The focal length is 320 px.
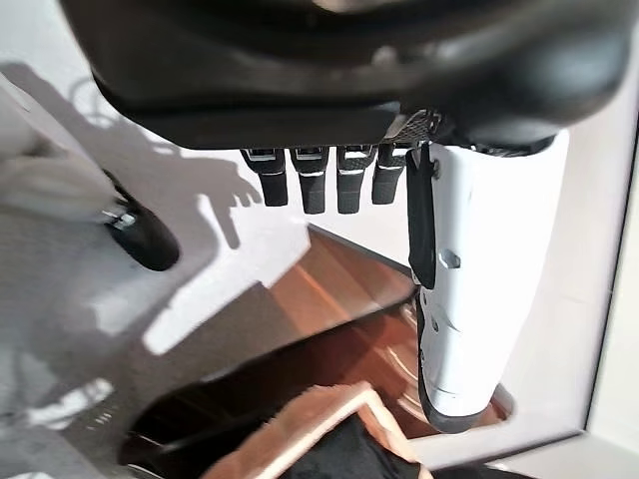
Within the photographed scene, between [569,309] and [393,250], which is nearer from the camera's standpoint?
[393,250]

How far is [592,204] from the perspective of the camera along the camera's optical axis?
112.4 centimetres

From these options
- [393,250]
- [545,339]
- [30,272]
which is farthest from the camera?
[545,339]

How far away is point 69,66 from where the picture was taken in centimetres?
43.5

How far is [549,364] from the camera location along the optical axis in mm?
1105

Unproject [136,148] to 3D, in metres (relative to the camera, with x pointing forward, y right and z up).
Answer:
(0.480, -0.283, 0.128)

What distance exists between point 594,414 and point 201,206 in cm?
156.9

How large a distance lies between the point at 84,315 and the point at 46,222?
0.142m

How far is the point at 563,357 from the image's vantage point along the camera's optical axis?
1.136m

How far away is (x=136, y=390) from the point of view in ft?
1.684

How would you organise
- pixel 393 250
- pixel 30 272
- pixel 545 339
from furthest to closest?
pixel 545 339 → pixel 393 250 → pixel 30 272

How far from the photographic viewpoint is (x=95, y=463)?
0.496m

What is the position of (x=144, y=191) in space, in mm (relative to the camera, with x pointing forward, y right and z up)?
(491, -278, 66)

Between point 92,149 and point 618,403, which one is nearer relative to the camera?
point 92,149

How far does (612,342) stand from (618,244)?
36.4cm

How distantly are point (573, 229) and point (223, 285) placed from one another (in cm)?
114.1

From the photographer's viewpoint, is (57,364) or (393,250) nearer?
(57,364)

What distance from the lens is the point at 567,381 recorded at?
116.6 centimetres

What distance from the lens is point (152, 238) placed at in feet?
1.551

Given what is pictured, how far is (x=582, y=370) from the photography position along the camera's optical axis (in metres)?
1.206

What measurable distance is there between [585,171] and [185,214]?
1236 mm

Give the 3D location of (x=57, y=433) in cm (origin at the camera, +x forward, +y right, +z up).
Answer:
(46.9, -39.3, -28.8)

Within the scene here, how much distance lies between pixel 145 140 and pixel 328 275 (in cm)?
38.9
